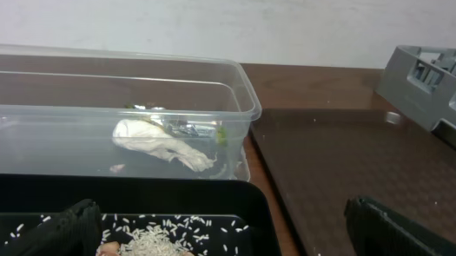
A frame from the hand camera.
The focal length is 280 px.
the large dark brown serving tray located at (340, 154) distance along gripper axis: 25.9 cm
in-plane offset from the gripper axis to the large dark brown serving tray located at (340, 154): 16.6 cm to the right, 15.6 cm down
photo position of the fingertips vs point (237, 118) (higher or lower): lower
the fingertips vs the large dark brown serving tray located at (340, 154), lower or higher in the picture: lower
